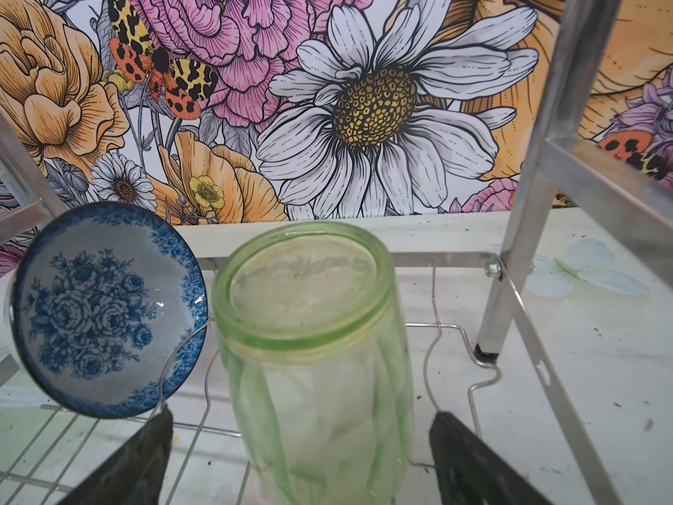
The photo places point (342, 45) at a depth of 344 millimetres.
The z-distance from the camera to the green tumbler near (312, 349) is 75 millimetres.
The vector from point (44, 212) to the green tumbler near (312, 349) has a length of 231 millimetres.
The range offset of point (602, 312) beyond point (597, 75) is 134 millimetres.
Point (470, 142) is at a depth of 387 millimetres.
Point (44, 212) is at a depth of 178 millimetres.
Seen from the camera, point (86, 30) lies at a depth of 356 millimetres.
